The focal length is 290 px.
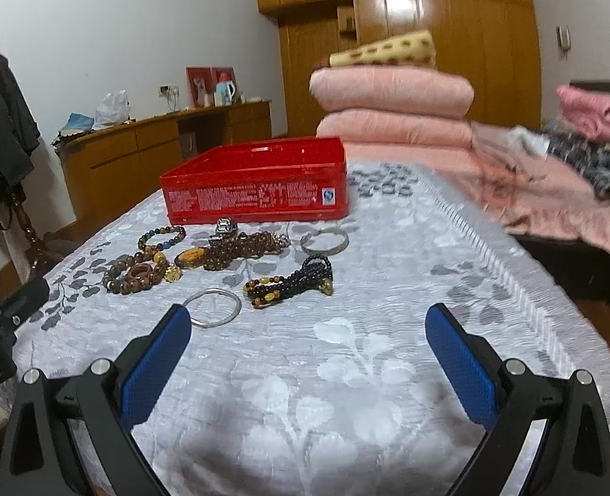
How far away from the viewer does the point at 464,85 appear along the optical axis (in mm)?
815

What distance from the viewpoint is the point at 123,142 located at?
1.399m

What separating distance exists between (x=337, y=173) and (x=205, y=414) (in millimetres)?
271

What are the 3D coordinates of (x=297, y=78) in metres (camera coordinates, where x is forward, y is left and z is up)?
(3.688, 0.110, 2.461)

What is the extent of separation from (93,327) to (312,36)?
14.296ft

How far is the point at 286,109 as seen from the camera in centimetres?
398.8

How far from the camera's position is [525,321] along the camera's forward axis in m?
0.155

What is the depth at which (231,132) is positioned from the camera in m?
2.322

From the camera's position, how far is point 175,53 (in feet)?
6.575

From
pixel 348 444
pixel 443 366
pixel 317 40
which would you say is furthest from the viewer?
pixel 317 40

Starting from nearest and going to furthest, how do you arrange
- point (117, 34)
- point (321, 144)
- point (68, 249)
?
1. point (321, 144)
2. point (68, 249)
3. point (117, 34)

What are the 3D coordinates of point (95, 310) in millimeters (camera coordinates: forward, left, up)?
(208, 191, -60)

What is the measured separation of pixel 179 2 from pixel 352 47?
7.313 feet

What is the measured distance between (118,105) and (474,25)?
3.592 metres

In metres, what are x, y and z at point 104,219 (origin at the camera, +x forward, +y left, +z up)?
(1.393, 1.181, 0.146)

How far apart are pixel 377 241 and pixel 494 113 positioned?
344.2cm

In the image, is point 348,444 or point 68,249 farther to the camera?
point 68,249

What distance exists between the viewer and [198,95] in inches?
94.66

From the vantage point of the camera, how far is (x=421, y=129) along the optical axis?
37.10 inches

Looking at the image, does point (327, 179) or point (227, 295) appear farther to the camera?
point (327, 179)

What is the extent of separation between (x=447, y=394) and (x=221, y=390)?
0.403ft

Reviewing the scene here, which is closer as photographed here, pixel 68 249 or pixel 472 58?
pixel 68 249

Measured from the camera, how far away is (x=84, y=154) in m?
1.187
